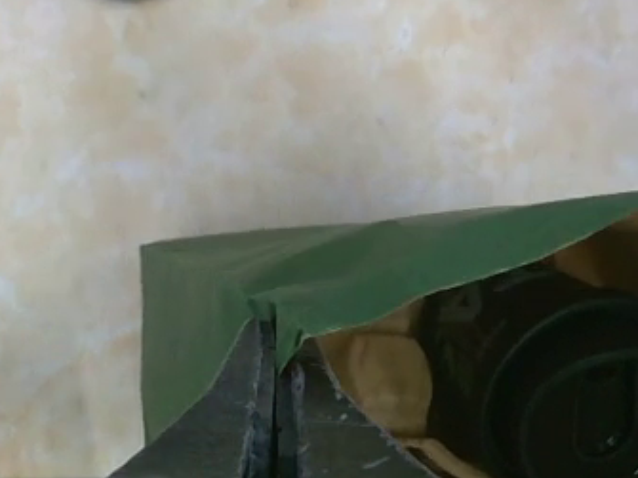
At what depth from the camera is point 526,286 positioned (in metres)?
0.308

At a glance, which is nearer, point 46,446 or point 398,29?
point 46,446

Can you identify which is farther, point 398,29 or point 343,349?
point 398,29

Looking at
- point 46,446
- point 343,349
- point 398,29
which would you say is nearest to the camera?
point 343,349

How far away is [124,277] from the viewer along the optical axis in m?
0.412

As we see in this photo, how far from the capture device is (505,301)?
30.6 cm

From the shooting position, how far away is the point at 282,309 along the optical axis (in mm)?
130

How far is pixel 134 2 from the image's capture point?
44.5 centimetres

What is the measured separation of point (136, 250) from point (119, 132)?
0.210ft

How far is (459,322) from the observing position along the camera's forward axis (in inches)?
12.55

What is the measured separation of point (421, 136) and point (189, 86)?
0.130m

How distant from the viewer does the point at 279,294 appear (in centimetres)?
13.8

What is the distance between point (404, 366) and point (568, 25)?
25.6cm

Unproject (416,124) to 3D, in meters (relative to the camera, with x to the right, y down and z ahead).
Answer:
(0.053, -0.063, 0.460)

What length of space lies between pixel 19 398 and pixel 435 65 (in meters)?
0.285

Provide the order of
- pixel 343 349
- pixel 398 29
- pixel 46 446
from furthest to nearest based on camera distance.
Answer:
1. pixel 398 29
2. pixel 46 446
3. pixel 343 349

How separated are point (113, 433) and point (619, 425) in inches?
9.07

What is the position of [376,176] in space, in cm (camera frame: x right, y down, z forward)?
(3.0, -3.4, 44.8)

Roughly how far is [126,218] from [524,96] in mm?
234

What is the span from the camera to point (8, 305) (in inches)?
15.71

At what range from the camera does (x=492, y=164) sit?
463mm

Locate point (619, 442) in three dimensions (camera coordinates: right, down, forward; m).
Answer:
(0.108, 0.073, 0.301)
